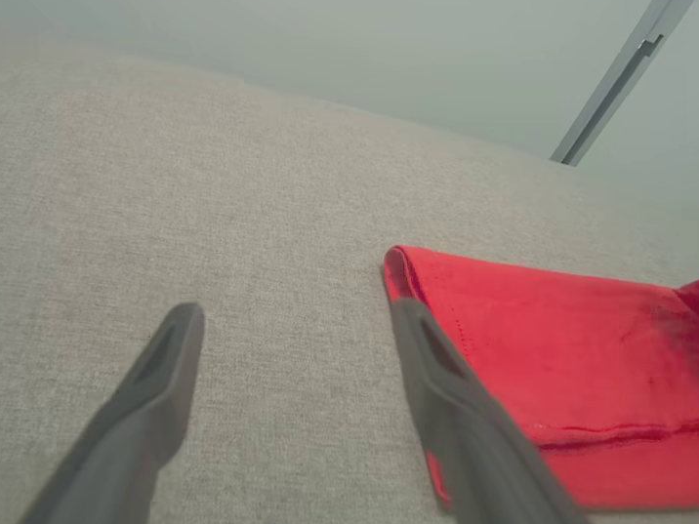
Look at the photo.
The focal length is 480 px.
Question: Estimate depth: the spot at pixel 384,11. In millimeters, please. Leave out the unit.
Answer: 668

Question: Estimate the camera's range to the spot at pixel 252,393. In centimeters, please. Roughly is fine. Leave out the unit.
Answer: 18

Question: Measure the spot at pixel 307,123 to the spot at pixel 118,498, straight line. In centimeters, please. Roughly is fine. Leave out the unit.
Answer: 34

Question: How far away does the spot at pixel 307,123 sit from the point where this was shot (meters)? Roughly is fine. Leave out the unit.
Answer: 0.38

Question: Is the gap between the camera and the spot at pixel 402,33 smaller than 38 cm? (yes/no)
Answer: No.

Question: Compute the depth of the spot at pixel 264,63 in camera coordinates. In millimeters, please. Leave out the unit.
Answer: 694

